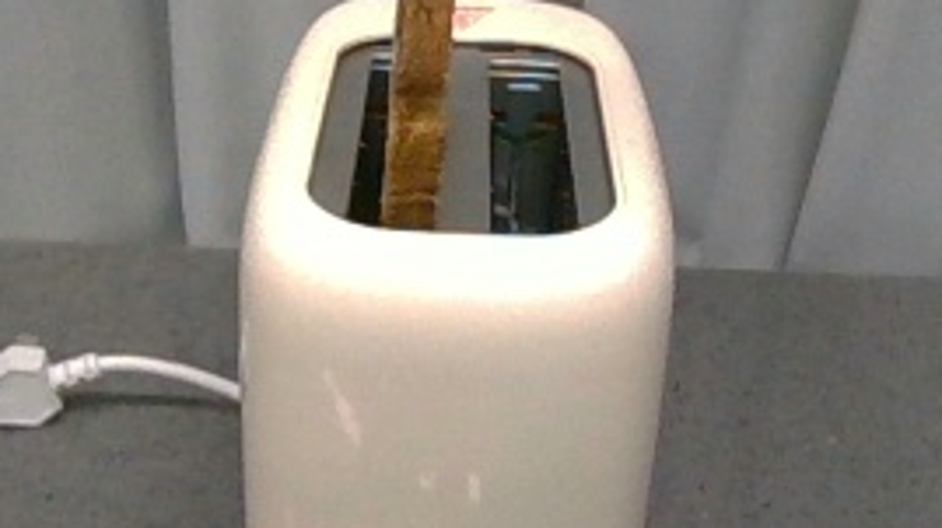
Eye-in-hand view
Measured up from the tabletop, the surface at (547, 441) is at 11.0 cm.
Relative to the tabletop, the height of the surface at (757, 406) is 0.0 cm.
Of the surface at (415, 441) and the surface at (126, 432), the surface at (126, 432) is lower.
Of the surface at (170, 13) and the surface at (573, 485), the surface at (170, 13) is higher.
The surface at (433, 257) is 16.5 cm above the tabletop.
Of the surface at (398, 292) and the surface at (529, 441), the surface at (398, 292) is higher.
